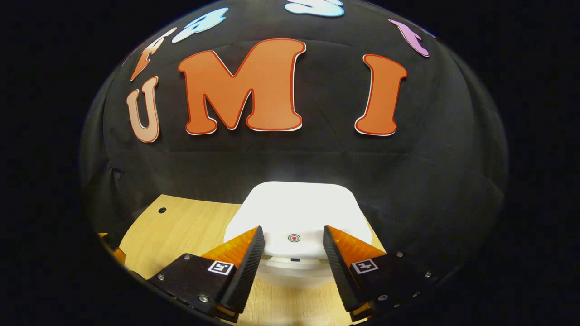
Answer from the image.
<question>Which has the lower depth value, the spot at (x=374, y=140) or the spot at (x=354, y=174)?</question>
<answer>That's the spot at (x=374, y=140).</answer>
<question>Is it the spot at (x=407, y=207) or the spot at (x=245, y=263) that's closer to the camera?</question>
<answer>It looks like the spot at (x=245, y=263) is nearer.</answer>
<question>How far does the spot at (x=389, y=183) sit from the spot at (x=289, y=68) (mm)?</question>
<answer>About 565 mm apart.</answer>
<question>What's the camera depth reading for the spot at (x=289, y=68) (mm)?</question>
<answer>Looks like 255 mm.</answer>
<question>need distance the spot at (x=245, y=263) to the spot at (x=244, y=253)
Use mm.</question>
<answer>It comes to 15 mm.</answer>
<question>I'd like to know the distance between the spot at (x=374, y=140) and the spot at (x=407, y=207). Use mm.</question>
<answer>Around 383 mm, point to point.</answer>
